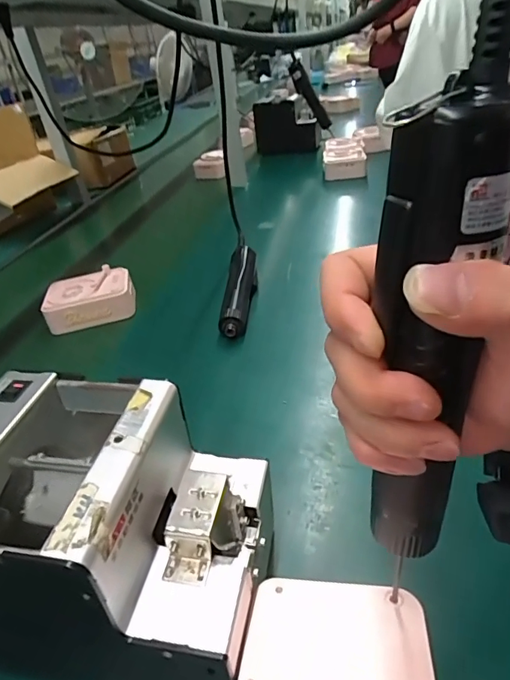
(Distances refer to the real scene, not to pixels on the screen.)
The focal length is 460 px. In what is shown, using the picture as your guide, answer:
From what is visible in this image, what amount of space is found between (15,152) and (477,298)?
1.357 m

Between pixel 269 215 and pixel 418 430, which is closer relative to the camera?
pixel 418 430

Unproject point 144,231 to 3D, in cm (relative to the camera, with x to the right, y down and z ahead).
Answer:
(-31.2, -30.5, 131.0)

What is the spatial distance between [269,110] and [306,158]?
6.96 inches

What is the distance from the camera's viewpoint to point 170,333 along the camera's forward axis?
1342mm

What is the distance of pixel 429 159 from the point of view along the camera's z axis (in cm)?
13.9

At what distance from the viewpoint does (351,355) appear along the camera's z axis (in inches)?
7.02

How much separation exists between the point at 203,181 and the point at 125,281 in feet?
2.258

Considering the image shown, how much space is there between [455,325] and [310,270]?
59.3 centimetres

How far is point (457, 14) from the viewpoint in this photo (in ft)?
2.751

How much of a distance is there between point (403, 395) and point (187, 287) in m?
1.208

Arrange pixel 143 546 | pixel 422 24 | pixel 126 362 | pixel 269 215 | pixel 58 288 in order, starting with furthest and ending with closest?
pixel 126 362 > pixel 269 215 > pixel 422 24 > pixel 58 288 > pixel 143 546

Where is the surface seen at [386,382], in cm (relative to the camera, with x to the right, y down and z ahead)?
(4.8, 1.6, 17.0)

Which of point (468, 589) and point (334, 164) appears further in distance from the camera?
point (334, 164)

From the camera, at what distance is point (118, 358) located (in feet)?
4.287

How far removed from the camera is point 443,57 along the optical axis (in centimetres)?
96.1

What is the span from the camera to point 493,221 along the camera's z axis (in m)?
0.140

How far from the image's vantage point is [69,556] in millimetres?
201

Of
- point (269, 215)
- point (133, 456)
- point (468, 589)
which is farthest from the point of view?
point (269, 215)

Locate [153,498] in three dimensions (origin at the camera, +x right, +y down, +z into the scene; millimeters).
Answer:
(-64, 101, 294)

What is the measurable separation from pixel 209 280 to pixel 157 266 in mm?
153

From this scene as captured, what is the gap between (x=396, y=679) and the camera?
232 millimetres

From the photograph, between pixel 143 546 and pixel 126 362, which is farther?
pixel 126 362
